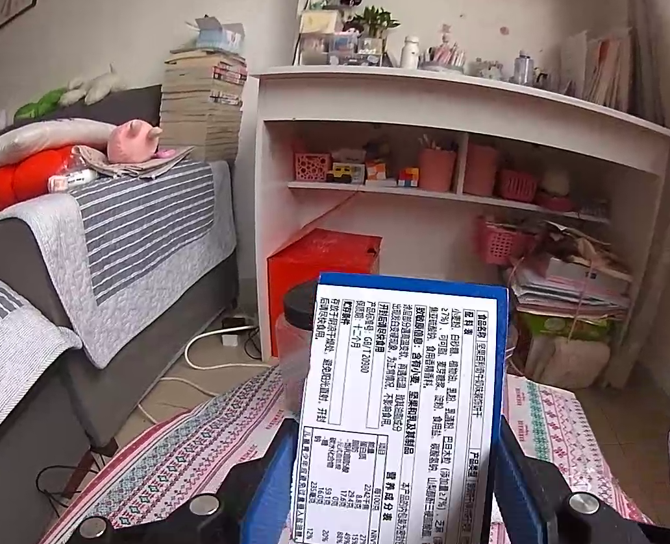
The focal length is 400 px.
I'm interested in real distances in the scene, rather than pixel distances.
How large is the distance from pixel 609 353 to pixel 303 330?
35.46 inches

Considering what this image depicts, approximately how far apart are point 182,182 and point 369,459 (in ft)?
3.166

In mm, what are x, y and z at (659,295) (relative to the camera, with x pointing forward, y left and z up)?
(772, -817, -30)

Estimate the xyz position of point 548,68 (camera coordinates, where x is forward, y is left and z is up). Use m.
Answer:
(1.056, -0.657, 0.702)

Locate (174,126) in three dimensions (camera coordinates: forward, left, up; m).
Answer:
(1.037, 0.470, 0.428)

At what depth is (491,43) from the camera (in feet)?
3.511

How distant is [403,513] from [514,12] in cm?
142.6

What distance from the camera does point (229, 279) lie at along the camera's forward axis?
1283 mm

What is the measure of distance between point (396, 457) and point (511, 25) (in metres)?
1.390

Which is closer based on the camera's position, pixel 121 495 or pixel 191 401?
pixel 121 495

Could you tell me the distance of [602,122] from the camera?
2.345ft

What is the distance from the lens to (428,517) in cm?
8.9

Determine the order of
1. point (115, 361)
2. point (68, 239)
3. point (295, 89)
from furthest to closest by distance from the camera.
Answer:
point (295, 89) > point (115, 361) > point (68, 239)

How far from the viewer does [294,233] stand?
118.4 centimetres

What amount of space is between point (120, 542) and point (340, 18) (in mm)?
1253

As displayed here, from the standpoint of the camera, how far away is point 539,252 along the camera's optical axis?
94.8 cm

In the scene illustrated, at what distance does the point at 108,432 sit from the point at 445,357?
0.845 metres

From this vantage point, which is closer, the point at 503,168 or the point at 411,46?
the point at 411,46

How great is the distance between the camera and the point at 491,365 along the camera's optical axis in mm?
102

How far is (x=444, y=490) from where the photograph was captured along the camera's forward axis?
0.091 m

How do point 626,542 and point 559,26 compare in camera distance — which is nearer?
point 626,542

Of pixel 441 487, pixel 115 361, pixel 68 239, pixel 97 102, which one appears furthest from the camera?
pixel 97 102

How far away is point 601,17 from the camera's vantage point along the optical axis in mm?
942
